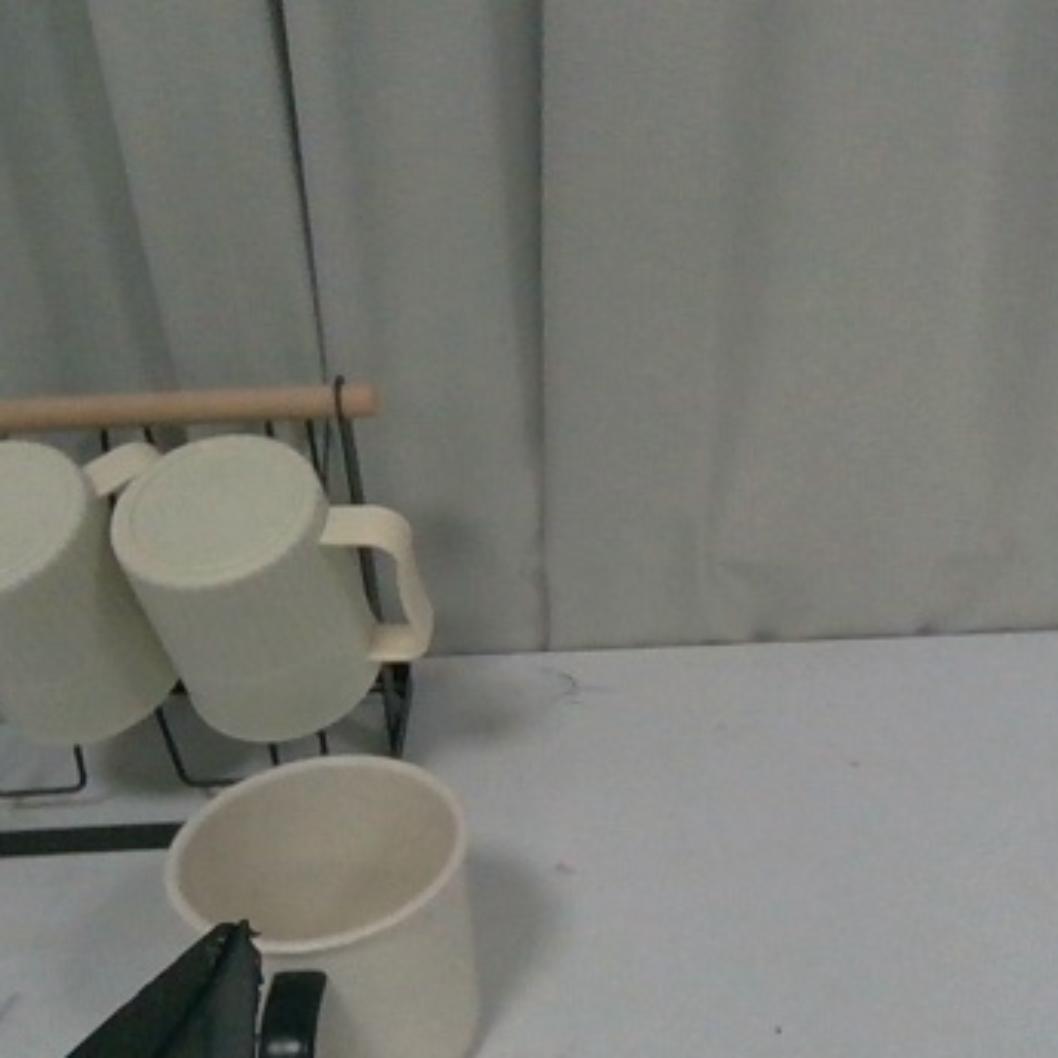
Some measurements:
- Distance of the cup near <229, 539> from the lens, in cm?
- Around 42.6 cm
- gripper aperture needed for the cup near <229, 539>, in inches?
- Around 3.7 in
